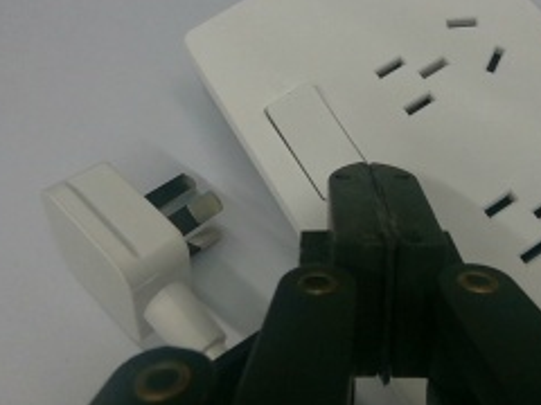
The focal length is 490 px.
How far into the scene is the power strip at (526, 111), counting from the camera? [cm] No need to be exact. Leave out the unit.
11
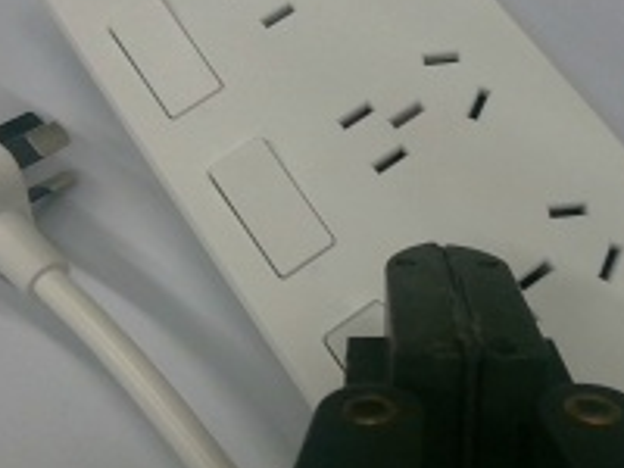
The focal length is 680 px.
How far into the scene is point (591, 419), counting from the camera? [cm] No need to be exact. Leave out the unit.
7
